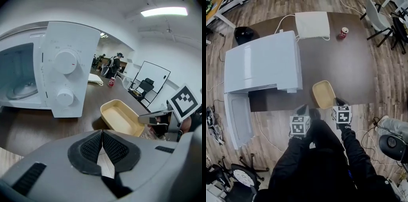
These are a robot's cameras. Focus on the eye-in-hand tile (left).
Compute the norm of the vector from the spot at pixel (52, 107) to the container at (121, 116).
A) 37.1 cm
B) 17.6 cm
C) 25.6 cm
Answer:
C
Compute the norm of the vector from the spot at pixel (91, 115) to the spot at pixel (75, 113).
A) 3.2 cm
B) 7.7 cm
C) 12.1 cm
D) 4.9 cm
Answer:
B
Compute the norm of the vector from the spot at pixel (111, 83) to the spot at pixel (114, 72).
A) 374.7 cm
B) 637.2 cm
C) 220.3 cm
D) 1083.7 cm
Answer:
C
Compute the norm of the vector from the spot at pixel (114, 149) to the spot at pixel (127, 131).
A) 4.4 cm
B) 2.2 cm
C) 16.8 cm
D) 8.6 cm
Answer:
C
